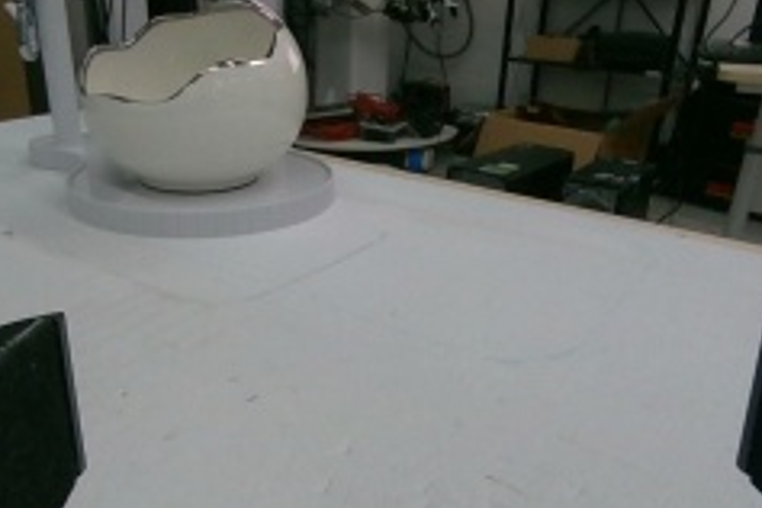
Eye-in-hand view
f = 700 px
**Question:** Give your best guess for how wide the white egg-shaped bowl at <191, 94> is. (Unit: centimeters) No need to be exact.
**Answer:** Around 12 cm, I'd say.

